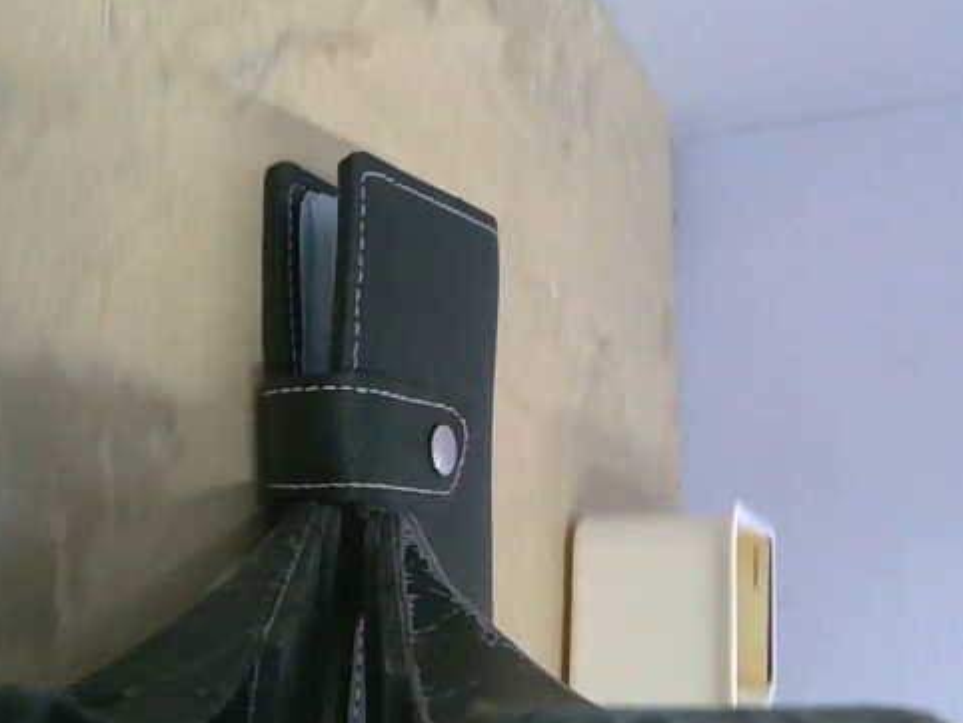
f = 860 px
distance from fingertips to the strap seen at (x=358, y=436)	1.5 cm.
